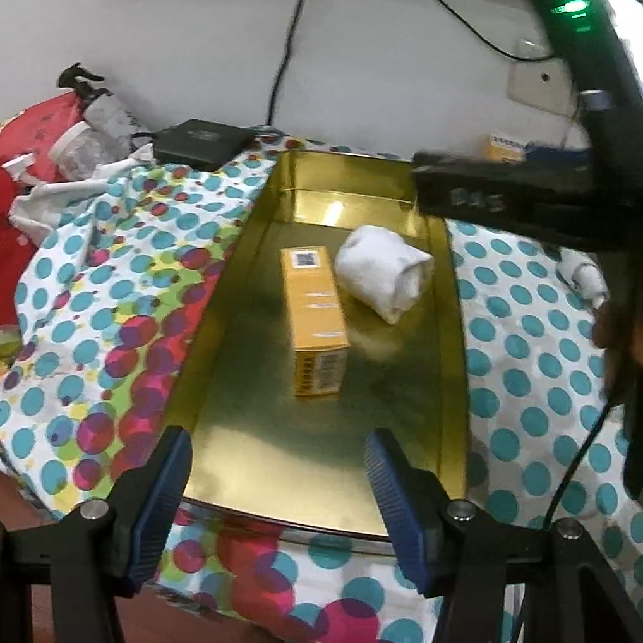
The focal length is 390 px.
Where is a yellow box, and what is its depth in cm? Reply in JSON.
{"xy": [320, 345], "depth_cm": 20.5}
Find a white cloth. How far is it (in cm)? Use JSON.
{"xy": [386, 273], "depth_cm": 24.9}
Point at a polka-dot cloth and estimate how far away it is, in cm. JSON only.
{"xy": [534, 365], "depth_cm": 25.1}
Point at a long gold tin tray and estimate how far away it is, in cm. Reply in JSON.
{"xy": [271, 453], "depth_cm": 22.1}
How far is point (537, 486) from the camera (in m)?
0.194
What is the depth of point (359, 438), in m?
0.224
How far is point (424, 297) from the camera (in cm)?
29.3
